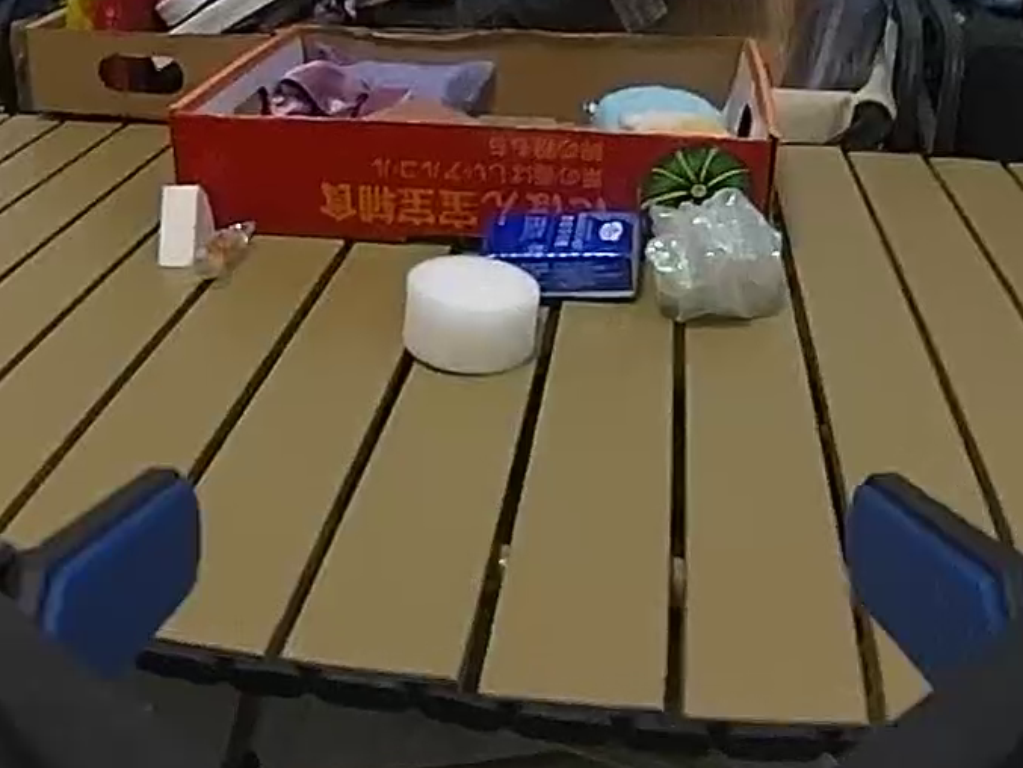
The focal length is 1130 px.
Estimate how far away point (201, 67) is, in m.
0.80
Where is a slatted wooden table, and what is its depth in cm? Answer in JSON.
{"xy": [676, 433], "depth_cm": 44.5}
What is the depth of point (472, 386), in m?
0.48
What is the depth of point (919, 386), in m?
0.47
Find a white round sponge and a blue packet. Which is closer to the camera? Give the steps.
White round sponge: pixel (472, 315), depth ≈ 48.5 cm
Blue packet: pixel (570, 254), depth ≈ 54.4 cm
Comparison: 48.5 < 54.4
Closer to the camera: white round sponge
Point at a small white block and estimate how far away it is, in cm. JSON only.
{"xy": [180, 224], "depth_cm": 58.3}
